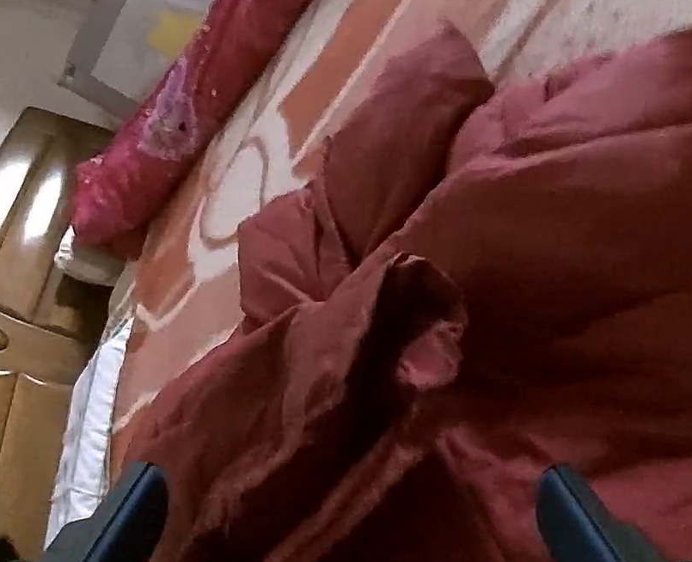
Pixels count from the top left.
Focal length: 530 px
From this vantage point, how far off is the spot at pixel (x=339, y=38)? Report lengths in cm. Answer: 59.6 cm
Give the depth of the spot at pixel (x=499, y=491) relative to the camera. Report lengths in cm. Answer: 15.2 cm
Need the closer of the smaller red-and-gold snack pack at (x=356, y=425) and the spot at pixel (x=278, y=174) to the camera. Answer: I can't answer that: there isn't a smaller red-and-gold snack pack in the photo.
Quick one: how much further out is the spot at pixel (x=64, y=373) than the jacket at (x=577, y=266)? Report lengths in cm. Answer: 109.4 cm
